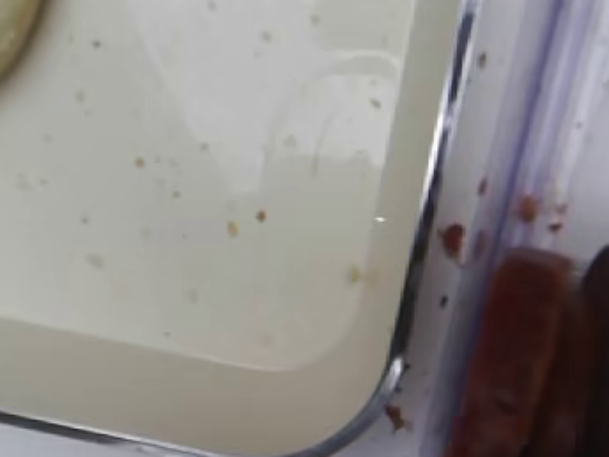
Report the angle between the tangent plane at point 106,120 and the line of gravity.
90 degrees
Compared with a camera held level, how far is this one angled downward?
74 degrees
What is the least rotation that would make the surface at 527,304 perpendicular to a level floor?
25 degrees
